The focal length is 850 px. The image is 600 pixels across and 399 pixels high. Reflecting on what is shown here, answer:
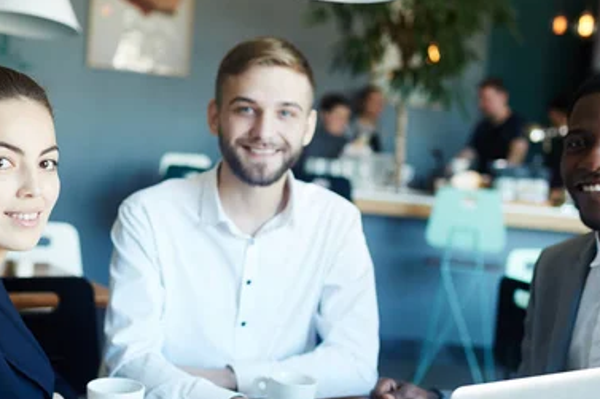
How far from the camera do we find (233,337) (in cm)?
204

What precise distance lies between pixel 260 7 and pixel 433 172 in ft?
6.22

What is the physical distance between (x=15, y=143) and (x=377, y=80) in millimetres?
6172

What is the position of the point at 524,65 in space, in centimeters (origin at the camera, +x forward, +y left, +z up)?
(805, -212, 126)

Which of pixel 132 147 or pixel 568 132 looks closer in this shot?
pixel 568 132

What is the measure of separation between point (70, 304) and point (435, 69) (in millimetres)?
3788

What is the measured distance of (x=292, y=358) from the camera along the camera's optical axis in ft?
6.15

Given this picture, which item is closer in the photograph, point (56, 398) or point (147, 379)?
point (56, 398)

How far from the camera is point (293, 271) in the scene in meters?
2.11

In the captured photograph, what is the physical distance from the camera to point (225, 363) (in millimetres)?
2020

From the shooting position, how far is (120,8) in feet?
19.6

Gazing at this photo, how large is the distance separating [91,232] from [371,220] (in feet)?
6.76

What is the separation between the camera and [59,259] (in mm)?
3389

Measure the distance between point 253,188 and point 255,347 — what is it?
39 cm

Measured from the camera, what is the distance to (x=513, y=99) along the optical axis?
809cm

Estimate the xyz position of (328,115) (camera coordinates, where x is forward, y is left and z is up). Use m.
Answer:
(5.97, -0.20, 0.59)

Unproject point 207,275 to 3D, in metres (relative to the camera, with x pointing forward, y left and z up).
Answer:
(2.05, 0.22, -0.19)

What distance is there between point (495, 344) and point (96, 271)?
3.67m

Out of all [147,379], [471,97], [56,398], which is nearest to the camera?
[56,398]

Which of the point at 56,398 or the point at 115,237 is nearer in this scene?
the point at 56,398

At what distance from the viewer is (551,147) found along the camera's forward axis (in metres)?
7.47

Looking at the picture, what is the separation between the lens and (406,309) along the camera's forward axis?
544cm

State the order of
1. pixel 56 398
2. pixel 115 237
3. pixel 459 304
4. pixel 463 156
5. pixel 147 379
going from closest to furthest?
pixel 56 398, pixel 147 379, pixel 115 237, pixel 459 304, pixel 463 156
